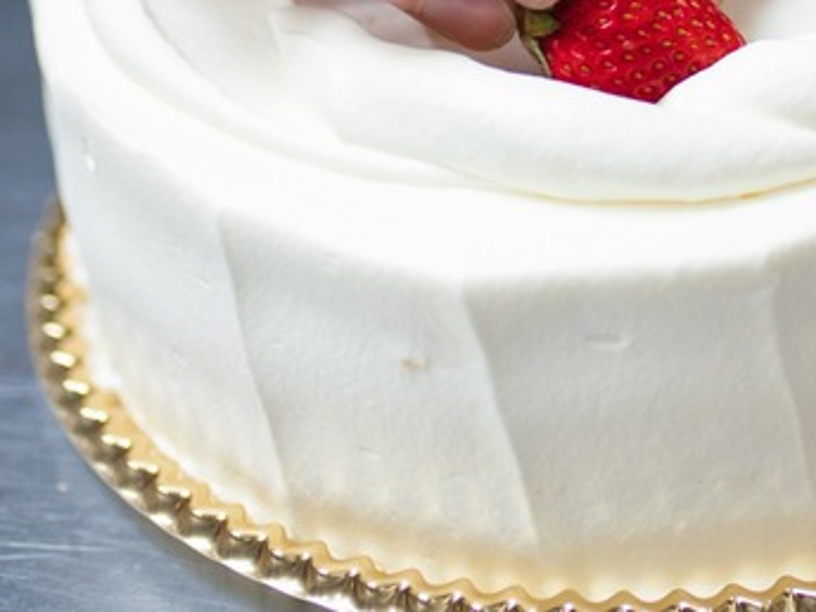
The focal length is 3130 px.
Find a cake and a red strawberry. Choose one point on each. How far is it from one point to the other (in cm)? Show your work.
Cake: pixel (684, 233), depth ~ 39.1 cm
Red strawberry: pixel (627, 27), depth ~ 40.7 cm
Difference across the image ~ 2.7 cm
Depth difference = 40.7 - 39.1 = 1.6 cm
Distance = sqrt(difference across the image**2 + depth difference**2) = sqrt(2.7**2 + 1.6**2) = 3.1 cm
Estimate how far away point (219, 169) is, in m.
0.404
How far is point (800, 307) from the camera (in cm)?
39.3
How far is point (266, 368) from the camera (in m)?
0.411
